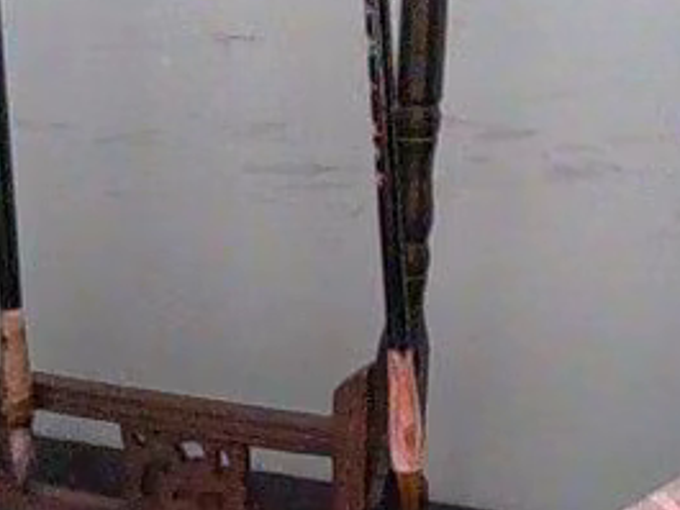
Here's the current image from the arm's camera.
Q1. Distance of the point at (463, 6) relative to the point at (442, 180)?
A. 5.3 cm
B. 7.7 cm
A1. B

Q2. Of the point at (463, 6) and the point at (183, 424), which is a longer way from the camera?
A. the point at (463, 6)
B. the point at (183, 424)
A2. A

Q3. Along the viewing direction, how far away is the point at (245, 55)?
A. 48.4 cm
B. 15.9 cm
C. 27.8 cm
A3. A

